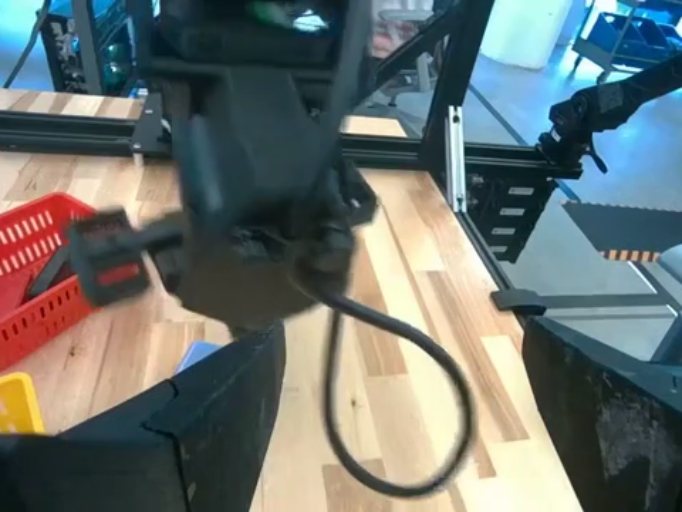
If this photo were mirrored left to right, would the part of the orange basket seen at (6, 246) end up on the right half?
Yes

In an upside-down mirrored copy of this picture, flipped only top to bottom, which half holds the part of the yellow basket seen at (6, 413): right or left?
Left

